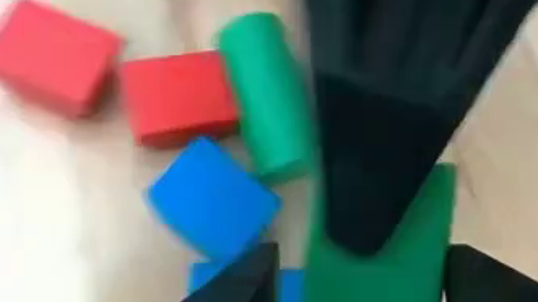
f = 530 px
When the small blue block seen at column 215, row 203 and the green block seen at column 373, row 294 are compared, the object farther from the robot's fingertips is the small blue block.
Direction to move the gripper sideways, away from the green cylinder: right.
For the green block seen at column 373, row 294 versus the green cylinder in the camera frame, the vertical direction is down.
